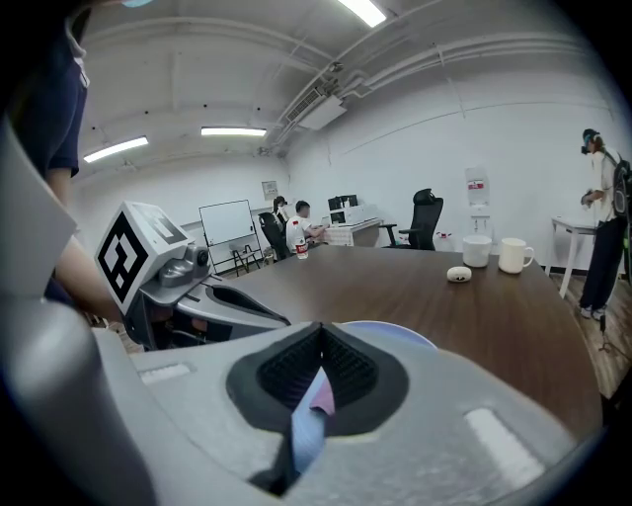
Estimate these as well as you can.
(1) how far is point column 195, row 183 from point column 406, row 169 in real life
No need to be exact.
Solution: about 15 ft
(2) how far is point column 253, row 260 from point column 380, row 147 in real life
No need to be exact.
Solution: about 13 ft
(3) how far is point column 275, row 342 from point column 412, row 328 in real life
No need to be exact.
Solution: about 1 ft
